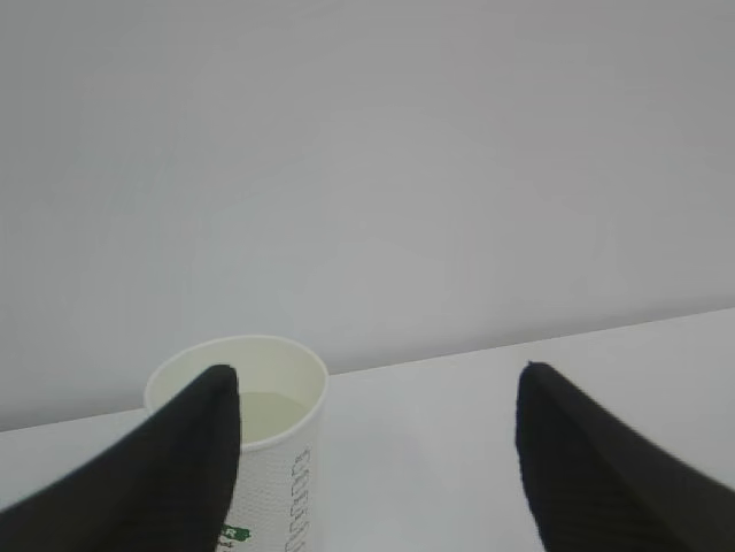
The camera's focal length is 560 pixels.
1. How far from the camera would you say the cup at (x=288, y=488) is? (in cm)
25.7 centimeters
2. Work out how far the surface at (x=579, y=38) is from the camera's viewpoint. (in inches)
16.2 inches
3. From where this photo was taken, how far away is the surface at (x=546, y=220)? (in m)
0.479 meters
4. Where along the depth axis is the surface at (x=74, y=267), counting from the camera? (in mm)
394 millimeters
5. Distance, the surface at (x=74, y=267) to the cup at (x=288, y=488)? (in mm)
237 millimeters
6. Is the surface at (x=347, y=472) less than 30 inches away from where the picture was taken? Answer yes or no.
Yes
